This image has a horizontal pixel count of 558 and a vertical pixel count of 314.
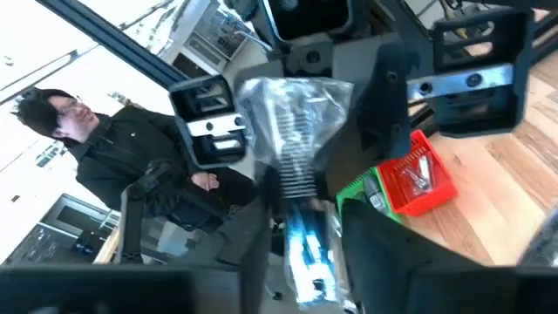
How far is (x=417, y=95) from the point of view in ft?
0.461

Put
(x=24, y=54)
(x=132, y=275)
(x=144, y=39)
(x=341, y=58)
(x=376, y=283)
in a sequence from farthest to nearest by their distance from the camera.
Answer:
(x=144, y=39)
(x=24, y=54)
(x=341, y=58)
(x=376, y=283)
(x=132, y=275)

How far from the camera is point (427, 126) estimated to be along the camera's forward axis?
610 mm

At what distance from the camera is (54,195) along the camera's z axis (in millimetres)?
3640

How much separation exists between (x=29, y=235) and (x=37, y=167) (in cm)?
82.5

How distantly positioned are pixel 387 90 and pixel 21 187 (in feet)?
14.892

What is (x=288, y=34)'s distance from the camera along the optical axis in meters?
0.147

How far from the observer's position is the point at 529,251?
376 mm

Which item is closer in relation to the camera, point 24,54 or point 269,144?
point 269,144

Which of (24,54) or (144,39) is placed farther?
(144,39)

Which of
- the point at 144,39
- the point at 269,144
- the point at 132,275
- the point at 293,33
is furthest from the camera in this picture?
the point at 144,39

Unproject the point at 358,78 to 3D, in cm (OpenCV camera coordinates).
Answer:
(3.4, -3.4, 12.0)

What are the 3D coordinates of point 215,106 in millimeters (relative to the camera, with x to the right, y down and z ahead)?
(-39, -32, 176)

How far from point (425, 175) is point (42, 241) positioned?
14.849 ft

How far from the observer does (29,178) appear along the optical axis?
11.340ft

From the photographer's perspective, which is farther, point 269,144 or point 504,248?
point 504,248

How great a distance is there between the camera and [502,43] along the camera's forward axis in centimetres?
12.5

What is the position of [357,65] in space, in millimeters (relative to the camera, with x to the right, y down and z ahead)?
(34, -40, 122)

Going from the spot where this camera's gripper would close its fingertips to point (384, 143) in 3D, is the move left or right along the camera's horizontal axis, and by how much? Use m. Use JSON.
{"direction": "right", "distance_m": 0.041}

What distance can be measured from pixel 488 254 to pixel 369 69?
43.4 centimetres

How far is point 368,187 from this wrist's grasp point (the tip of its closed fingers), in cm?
54.8

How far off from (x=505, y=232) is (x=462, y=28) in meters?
0.405

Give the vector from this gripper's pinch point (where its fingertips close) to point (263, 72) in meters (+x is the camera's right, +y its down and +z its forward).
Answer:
(-0.018, -0.058, 0.022)

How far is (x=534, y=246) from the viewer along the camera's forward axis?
1.227ft

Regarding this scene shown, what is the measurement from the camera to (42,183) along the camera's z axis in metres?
3.563

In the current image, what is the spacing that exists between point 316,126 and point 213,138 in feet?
0.330

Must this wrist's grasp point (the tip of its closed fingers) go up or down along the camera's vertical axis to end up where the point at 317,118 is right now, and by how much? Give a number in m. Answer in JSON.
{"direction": "up", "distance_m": 0.032}
